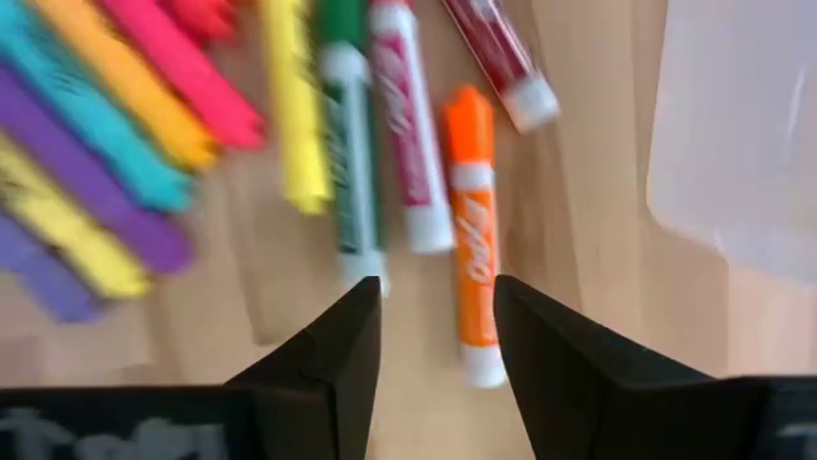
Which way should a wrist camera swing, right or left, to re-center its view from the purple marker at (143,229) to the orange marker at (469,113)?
right
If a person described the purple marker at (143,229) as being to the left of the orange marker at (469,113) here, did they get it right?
yes
